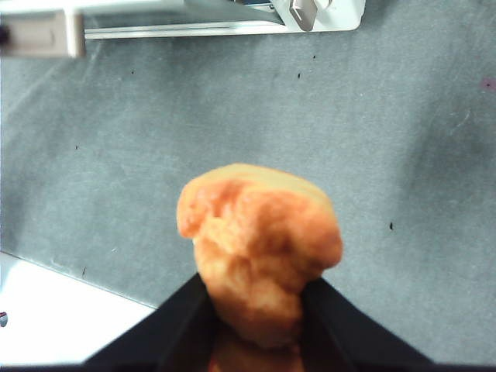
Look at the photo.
Before I do anything, I need to know how wide the golden-orange bread at <259, 233> is.
(a) 3.9 centimeters (b) 7.2 centimeters
=> (a)
As seen in the photo, which lies farther from the camera: the white strip at <46, 318> or the golden-orange bread at <259, 233>?
(a) the white strip (b) the golden-orange bread
=> (a)
